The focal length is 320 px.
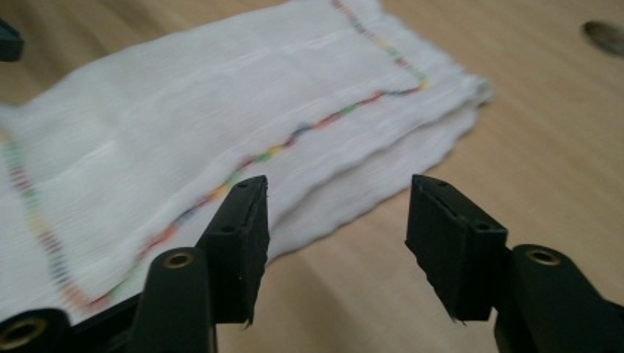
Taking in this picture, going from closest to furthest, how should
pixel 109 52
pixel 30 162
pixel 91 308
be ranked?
pixel 91 308
pixel 30 162
pixel 109 52

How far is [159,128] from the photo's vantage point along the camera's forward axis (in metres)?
0.173

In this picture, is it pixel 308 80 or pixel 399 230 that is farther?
pixel 308 80

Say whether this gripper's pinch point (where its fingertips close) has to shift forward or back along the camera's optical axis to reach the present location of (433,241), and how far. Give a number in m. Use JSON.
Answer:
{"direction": "back", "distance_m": 0.028}

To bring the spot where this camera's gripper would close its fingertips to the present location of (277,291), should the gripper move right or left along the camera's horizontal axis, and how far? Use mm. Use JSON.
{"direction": "left", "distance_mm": 24}

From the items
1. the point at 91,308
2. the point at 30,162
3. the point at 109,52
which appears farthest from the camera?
the point at 109,52

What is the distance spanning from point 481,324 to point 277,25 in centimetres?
21.8

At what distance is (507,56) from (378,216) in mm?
178

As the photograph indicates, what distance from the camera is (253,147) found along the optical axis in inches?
6.79

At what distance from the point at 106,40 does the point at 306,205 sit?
0.169 metres

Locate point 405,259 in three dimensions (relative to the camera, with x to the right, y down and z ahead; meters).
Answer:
(0.045, 0.040, 0.152)

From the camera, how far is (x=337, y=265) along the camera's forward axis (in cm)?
14.7

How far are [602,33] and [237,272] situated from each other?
37.6 cm

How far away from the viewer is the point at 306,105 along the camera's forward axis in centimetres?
19.3

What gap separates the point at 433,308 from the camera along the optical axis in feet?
0.468

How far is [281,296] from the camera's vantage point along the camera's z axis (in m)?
0.138

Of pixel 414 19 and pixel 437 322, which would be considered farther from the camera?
pixel 414 19

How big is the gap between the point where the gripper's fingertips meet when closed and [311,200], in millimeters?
50

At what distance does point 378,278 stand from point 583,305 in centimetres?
9.9

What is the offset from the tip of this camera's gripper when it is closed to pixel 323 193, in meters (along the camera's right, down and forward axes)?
(-0.003, 0.002, 0.051)

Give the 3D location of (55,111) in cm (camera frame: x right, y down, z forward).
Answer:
(-13.8, -3.5, 17.1)

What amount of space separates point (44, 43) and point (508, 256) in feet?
0.855

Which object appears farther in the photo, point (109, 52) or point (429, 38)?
point (429, 38)

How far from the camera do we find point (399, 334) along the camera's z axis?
0.136 metres

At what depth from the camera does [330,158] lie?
17.5 centimetres

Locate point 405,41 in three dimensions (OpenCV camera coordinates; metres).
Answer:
(0.069, -0.099, 0.236)

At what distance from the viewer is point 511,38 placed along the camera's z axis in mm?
253
